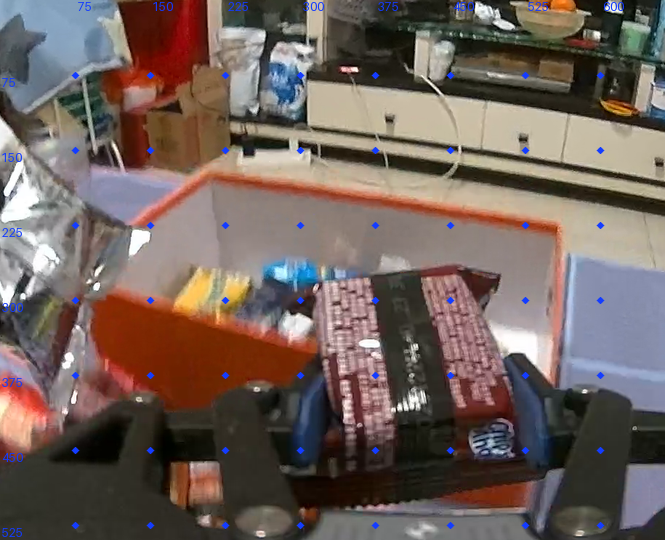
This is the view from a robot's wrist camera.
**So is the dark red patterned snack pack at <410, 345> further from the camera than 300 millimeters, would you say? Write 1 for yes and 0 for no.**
0

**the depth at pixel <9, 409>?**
295 millimeters.

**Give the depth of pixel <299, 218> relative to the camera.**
427 millimeters.

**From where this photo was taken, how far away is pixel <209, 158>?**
1770 millimeters.

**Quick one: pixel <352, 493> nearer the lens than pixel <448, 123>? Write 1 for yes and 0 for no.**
1

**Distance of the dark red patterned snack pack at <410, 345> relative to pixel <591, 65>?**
1641 millimeters.

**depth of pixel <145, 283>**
390 millimeters.

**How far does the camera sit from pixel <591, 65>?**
1434 millimeters.

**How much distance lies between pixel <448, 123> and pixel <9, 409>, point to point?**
1434 millimeters.

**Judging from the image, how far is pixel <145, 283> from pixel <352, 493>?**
306 millimeters.

